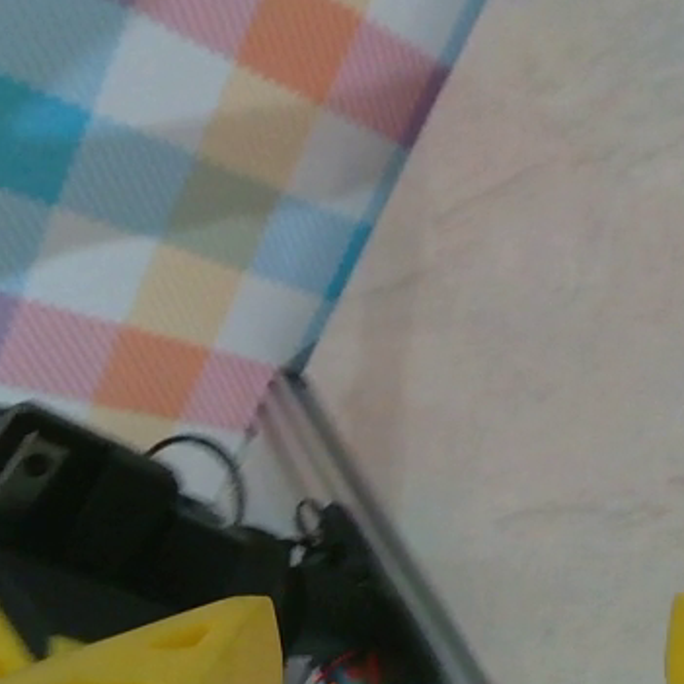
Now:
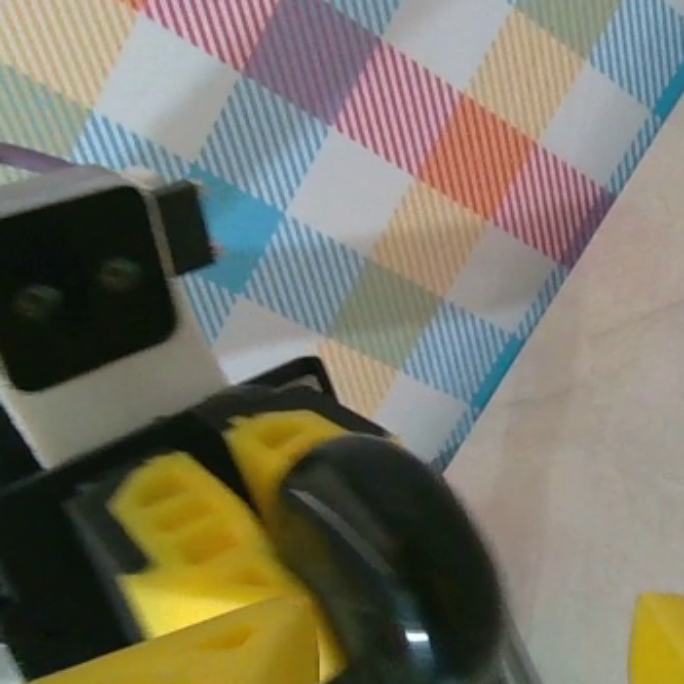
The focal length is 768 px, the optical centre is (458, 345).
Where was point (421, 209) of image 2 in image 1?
[246, 97]
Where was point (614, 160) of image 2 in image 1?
[445, 31]
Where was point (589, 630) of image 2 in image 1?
[454, 504]
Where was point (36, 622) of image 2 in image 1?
moved
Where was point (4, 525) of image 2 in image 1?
moved
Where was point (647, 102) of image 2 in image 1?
out of view
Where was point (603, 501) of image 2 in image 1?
[458, 381]
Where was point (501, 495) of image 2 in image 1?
[362, 386]
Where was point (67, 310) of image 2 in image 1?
moved
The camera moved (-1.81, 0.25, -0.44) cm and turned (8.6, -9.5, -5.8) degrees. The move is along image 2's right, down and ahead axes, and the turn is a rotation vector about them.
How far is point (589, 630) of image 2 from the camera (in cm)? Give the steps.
Same point in image 1: (454, 504)
Lens distortion: small
Corrected for the turn = (454, 504) rotated by (-8.6, 9.5, 5.8) degrees = (562, 637)
Parallax in x = 562 − 589 = -27 px
Pixels from centre = 562 − 458 = 104 px
Depth = (focal length × move right − pixels from centre × move ahead) ÷ parallax = (768 × (-1.81) − 104 × (-0.44)) ÷ (-27) = (-1390.08 − (-45.76)) ÷ (-27) = -1344.32 ÷ (-27) = 49.8 cm
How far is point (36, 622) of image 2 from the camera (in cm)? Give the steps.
Same point in image 1: it moved, so can't triangulate
Depth ≈ 17.2 cm
